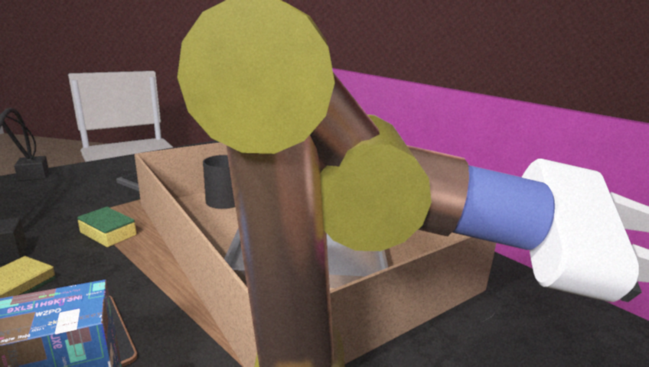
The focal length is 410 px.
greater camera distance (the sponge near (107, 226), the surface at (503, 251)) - The surface at (503, 251).
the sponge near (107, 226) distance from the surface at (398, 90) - 83.2 centimeters.
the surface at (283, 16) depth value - 20.4 centimeters.
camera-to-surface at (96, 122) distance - 223.8 centimeters.
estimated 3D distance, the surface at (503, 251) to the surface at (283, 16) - 101.0 centimeters.
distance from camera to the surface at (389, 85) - 121.6 centimeters.
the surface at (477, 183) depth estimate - 29.6 centimeters.
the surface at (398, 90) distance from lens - 119.7 centimeters.
